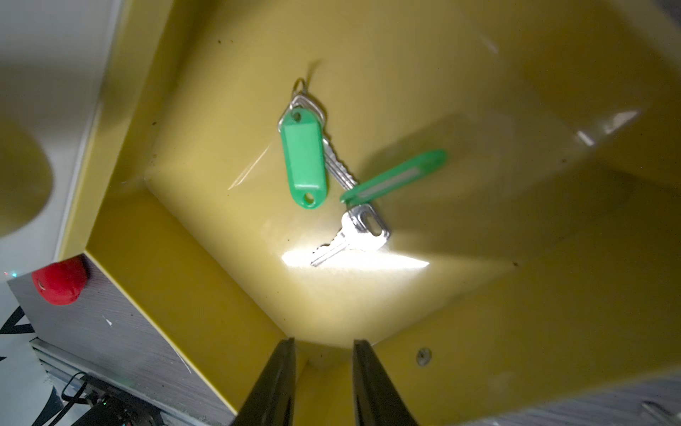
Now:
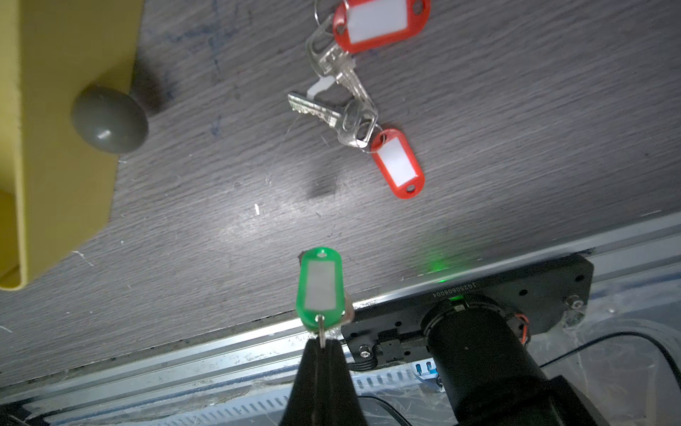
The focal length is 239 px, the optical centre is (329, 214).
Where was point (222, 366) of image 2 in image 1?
out of view
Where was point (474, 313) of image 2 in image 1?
moved
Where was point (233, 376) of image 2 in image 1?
out of view
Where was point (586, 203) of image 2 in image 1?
out of view
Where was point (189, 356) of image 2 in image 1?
out of view
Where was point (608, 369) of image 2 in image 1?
out of view
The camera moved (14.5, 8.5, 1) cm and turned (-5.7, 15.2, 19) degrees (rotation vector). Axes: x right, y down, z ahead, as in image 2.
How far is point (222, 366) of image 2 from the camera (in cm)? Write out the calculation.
In image 1: out of view, so can't triangulate
Depth by eye ≈ 25.3 cm
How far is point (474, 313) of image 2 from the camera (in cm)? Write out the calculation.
In image 1: it moved, so can't triangulate
Depth by eye ≈ 17.9 cm
